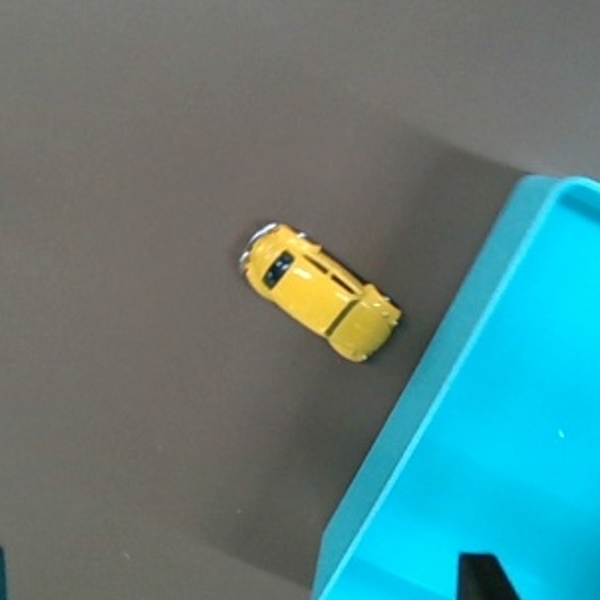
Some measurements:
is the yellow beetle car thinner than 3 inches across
Yep.
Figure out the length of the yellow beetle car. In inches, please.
Measured along its longest side, the yellow beetle car is about 4.2 inches.
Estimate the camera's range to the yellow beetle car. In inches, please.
In this image, the depth of the yellow beetle car is roughly 18.4 inches.
